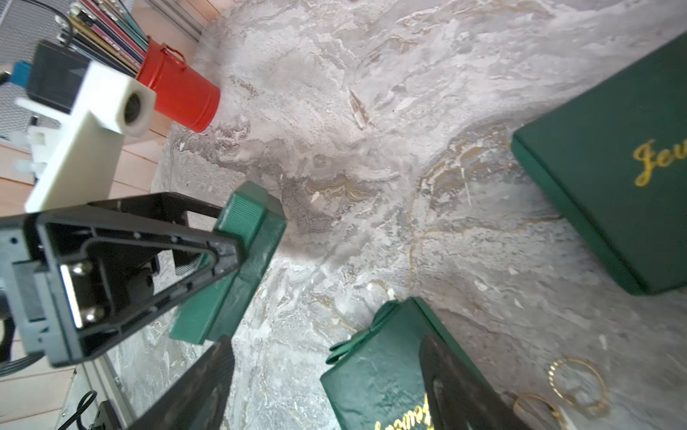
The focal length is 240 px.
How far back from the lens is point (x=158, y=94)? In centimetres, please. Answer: 37.6 centimetres
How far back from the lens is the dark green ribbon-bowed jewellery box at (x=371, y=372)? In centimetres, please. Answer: 14.4 centimetres
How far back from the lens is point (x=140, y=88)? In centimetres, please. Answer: 15.0 centimetres
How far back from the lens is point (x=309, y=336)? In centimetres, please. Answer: 21.6 centimetres
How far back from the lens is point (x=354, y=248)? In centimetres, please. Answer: 21.2 centimetres
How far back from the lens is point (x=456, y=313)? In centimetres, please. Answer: 15.8 centimetres
